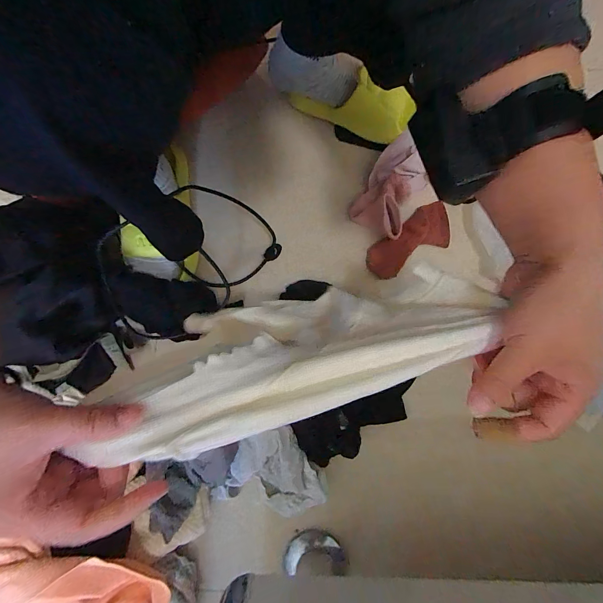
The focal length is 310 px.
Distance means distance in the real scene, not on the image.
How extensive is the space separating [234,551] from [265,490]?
0.114 metres

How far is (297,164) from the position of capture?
0.513 meters

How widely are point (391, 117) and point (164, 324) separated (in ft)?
1.483

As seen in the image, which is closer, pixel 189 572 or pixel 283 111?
pixel 189 572

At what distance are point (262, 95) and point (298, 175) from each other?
151 millimetres

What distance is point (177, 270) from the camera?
442 millimetres

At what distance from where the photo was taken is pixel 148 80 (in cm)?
41.3

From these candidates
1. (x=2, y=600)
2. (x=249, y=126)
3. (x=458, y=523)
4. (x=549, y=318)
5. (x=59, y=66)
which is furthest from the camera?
(x=249, y=126)

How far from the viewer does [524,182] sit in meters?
0.193

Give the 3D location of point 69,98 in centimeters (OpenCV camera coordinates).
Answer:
(-27.4, -24.0, 36.5)

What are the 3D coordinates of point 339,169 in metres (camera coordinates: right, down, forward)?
(0.063, -0.220, 0.514)

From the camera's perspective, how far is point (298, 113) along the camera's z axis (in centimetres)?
52.3

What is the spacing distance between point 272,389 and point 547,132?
227 millimetres

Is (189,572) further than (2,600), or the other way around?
(189,572)

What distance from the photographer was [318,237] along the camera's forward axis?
0.486 m

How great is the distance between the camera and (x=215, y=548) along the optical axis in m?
0.416

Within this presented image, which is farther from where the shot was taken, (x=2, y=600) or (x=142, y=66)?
(x=142, y=66)

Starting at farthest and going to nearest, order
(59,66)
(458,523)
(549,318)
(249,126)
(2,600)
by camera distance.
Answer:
1. (249,126)
2. (458,523)
3. (59,66)
4. (2,600)
5. (549,318)

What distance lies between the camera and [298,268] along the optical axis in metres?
0.469

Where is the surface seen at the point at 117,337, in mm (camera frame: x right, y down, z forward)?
(-256, 49, 429)

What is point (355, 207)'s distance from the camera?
1.568 ft

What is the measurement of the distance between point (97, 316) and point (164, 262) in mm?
111

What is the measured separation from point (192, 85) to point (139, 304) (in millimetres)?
321
